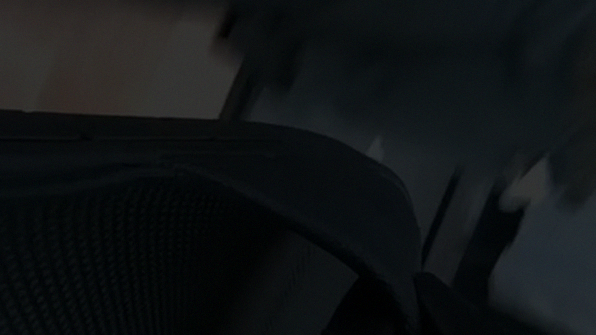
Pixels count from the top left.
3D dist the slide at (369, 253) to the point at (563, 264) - 2184 mm.
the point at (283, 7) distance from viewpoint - 304 mm.
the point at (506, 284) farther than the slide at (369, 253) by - 1992 mm.
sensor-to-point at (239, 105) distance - 326 mm.
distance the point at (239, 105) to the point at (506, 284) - 2050 mm.
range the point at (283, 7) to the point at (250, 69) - 43 mm.
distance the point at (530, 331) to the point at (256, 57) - 2027 mm.
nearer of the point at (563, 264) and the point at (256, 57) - The point at (256, 57).
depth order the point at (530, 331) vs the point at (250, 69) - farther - The point at (530, 331).
